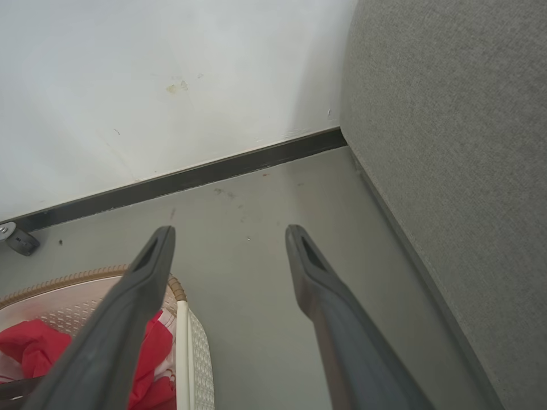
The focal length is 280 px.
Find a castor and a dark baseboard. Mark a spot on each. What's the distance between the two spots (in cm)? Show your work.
Castor: pixel (23, 242), depth: about 59.5 cm
Dark baseboard: pixel (195, 176), depth: about 59.0 cm
Offset in the image plane: about 40.0 cm
Depth offset = 59.5 - 59.0 = 0.5 cm
Total distance = sqrt(offset in the image plane^2 + depth offset^2) = sqrt(40.0^2 + 0.5^2) = 40.0 cm
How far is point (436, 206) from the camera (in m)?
0.244
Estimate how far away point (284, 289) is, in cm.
43.3
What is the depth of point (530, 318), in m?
0.169
